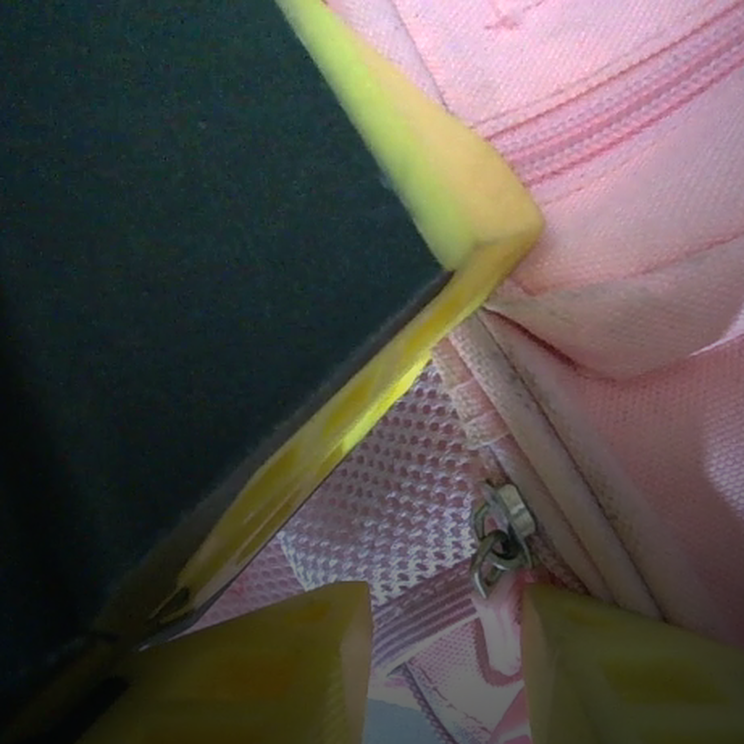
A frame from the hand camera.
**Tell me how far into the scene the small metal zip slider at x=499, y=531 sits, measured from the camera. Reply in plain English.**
That's 93 millimeters.

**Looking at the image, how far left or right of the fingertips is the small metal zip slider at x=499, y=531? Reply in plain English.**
Around 7 millimeters right.

